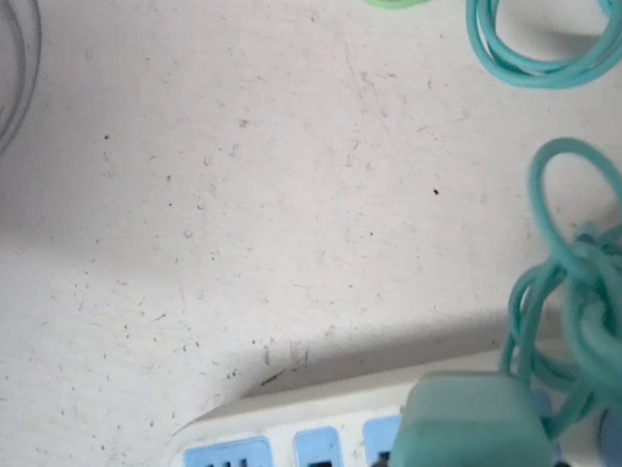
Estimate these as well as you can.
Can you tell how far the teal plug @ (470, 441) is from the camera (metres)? 0.077 metres
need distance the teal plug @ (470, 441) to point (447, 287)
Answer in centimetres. 10.6 centimetres
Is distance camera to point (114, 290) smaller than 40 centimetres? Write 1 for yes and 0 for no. 1
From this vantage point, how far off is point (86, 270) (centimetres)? 26.8 centimetres
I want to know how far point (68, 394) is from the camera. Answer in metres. 0.268 metres
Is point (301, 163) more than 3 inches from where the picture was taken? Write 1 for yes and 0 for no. 1
